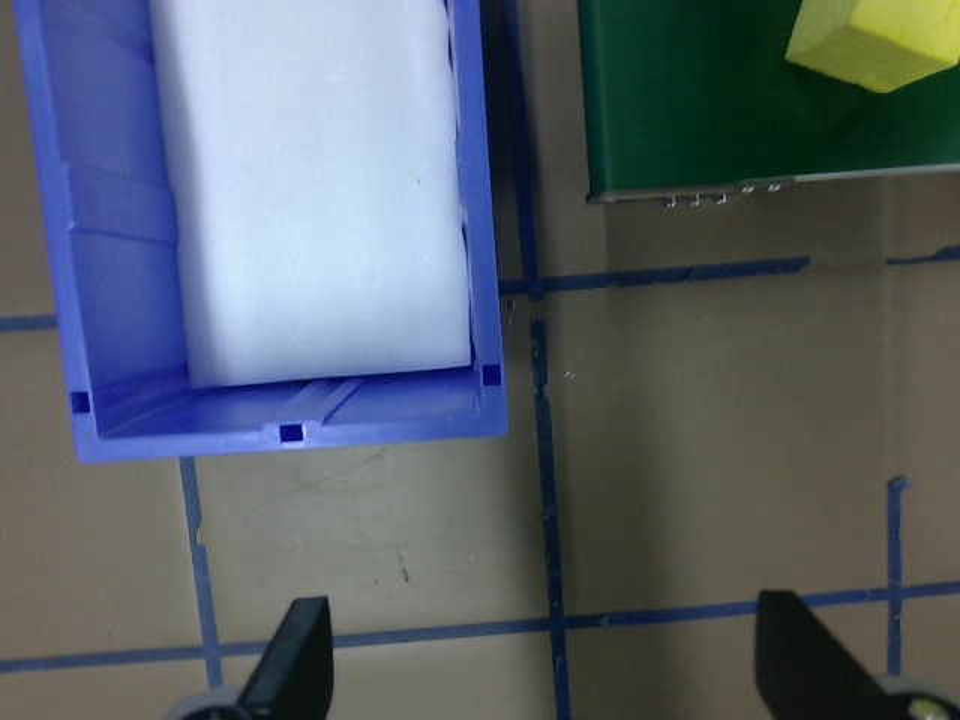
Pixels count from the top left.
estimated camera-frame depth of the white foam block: 0.415 metres
